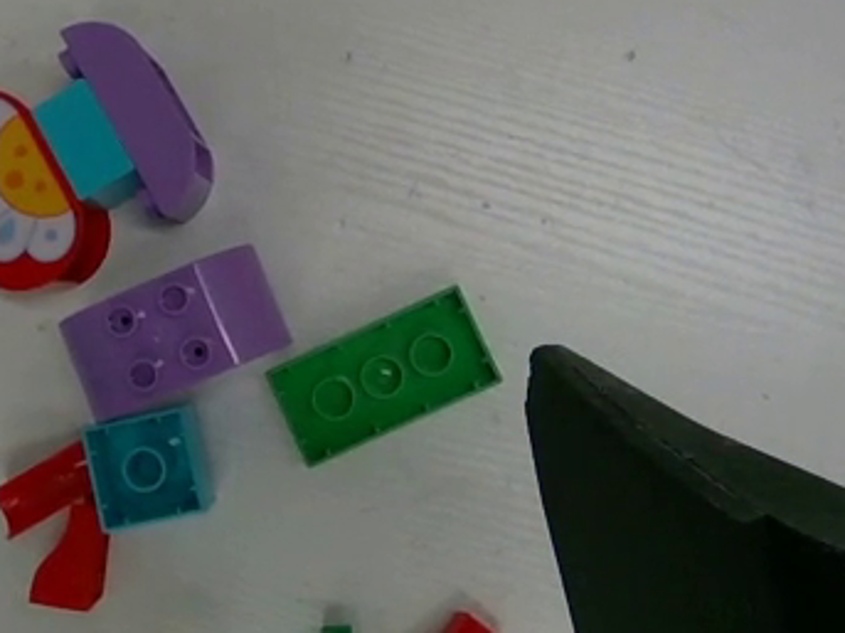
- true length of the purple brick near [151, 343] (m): 0.06
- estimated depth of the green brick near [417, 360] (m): 0.29
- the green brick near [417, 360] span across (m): 0.03
